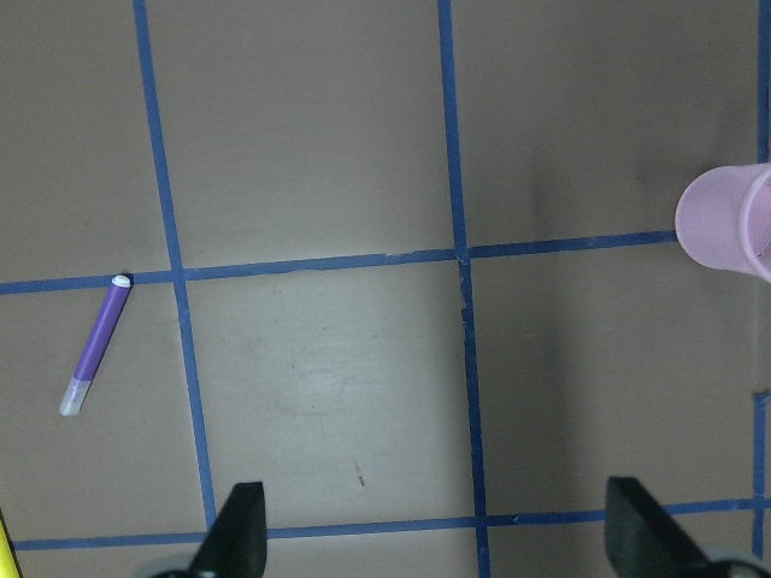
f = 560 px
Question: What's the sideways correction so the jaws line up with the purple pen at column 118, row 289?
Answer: 23.9 centimetres to the left

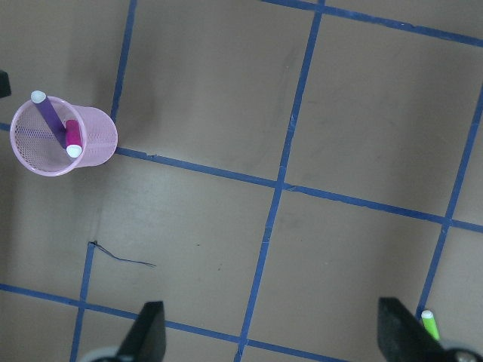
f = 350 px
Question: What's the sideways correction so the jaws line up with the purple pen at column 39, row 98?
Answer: 22.9 centimetres to the left

